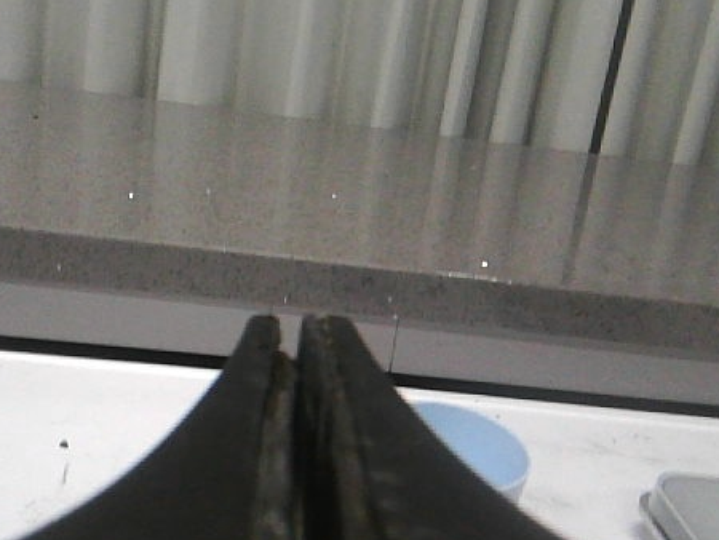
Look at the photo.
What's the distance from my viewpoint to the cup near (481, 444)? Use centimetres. Around 43 centimetres
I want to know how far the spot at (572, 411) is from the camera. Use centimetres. Around 64 centimetres
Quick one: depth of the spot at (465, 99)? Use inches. Around 42 inches
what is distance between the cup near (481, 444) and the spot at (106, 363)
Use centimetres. Around 30 centimetres
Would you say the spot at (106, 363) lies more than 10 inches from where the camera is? Yes
